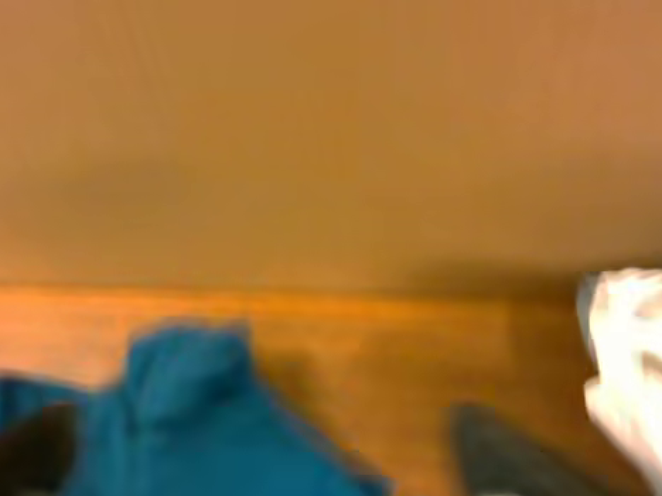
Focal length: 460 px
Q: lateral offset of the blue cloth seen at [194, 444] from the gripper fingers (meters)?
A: 0.041 meters to the left.
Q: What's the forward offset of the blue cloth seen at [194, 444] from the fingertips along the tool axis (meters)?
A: Roughly 0.123 meters ahead of the tips.
